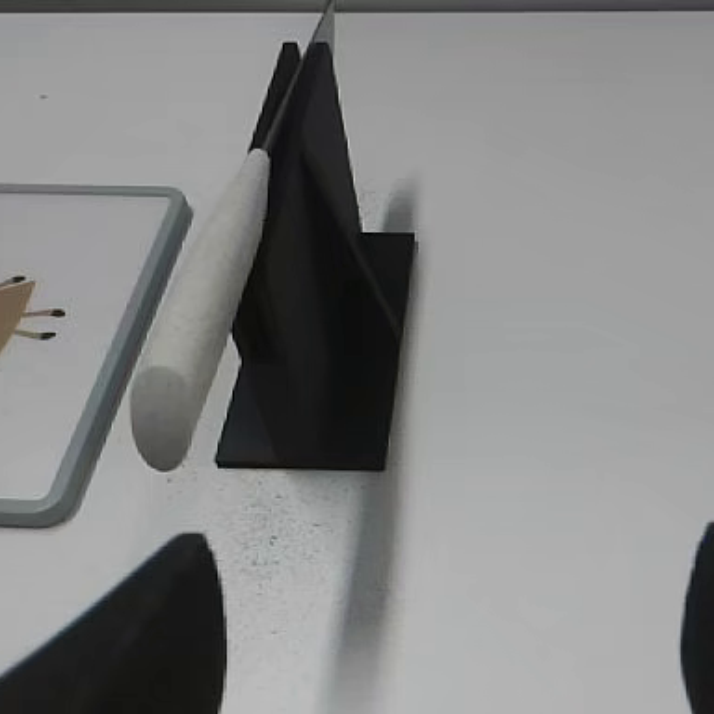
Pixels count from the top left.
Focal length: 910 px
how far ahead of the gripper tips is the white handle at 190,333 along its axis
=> 6.1 inches
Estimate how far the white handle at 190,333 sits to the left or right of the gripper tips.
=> Left by 3.0 inches
